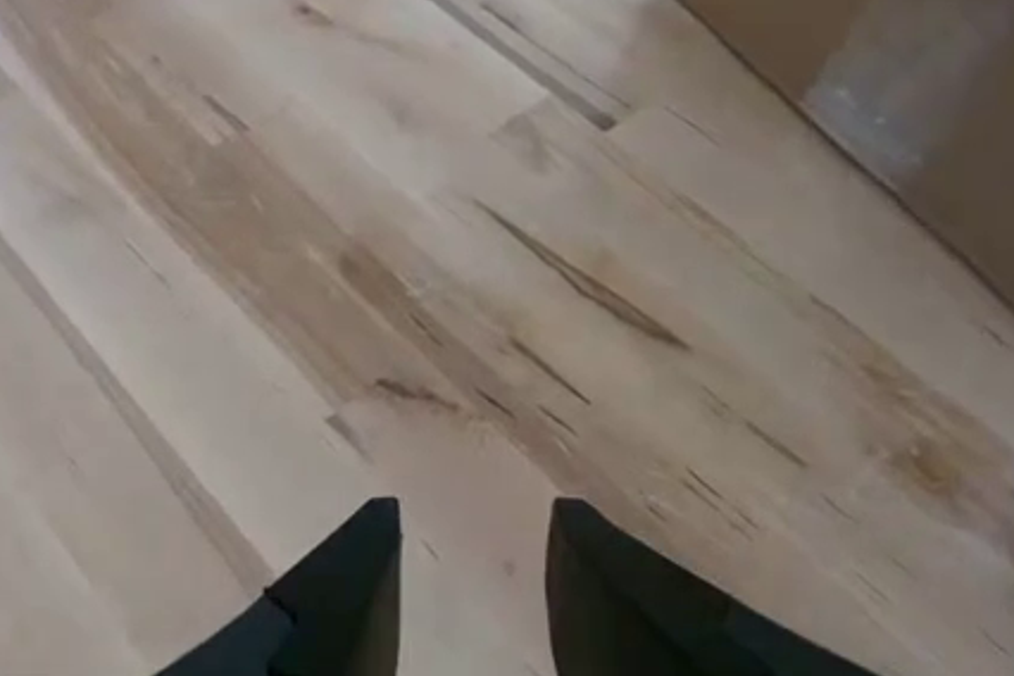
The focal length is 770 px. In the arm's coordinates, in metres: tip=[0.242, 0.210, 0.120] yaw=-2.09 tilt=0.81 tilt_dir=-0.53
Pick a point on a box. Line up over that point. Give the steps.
Box: pixel (967, 67)
Where the gripper would land: (430, 654)
Offset right in the image ≈ 0.192 m
Offset up in the image ≈ 0.192 m
Image right, in the arm's axes = (cos(yaw), sin(yaw)) = (cos(-2.09), sin(-2.09)) = (-0.496, -0.868)
Image up, in the arm's axes = (-sin(yaw), cos(yaw)) = (0.868, -0.496)
Move = offset right × image right + offset up × image up = 0.192 × (-0.496, -0.868) + 0.192 × (0.868, -0.496) = (0.071, -0.262) m
New position = tip + move = (0.242, 0.210) + (0.071, -0.262) = (0.313, -0.052) m
Distance to move = √(0.071² + (-0.262)²) = 0.271 m
Already lined up (within 0.02 m)? 0.271 ≥ 0.02, so no
